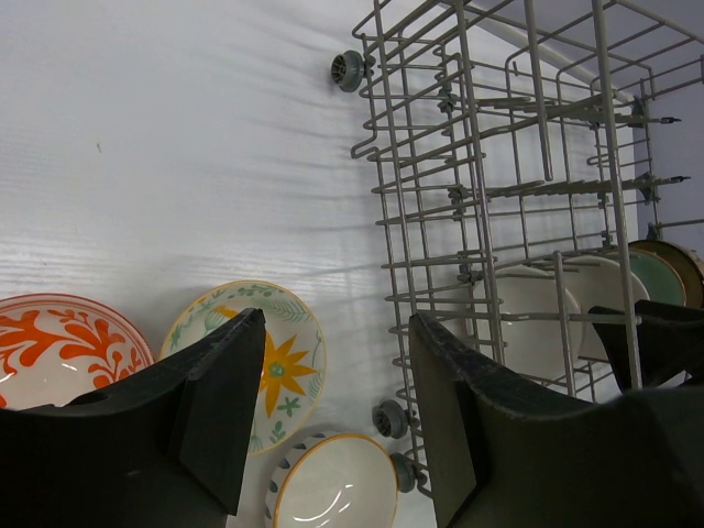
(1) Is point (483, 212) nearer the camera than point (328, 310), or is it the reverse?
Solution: Point (483, 212).
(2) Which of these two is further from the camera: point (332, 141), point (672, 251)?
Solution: Point (672, 251).
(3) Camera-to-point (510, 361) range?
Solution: 16.5 inches.
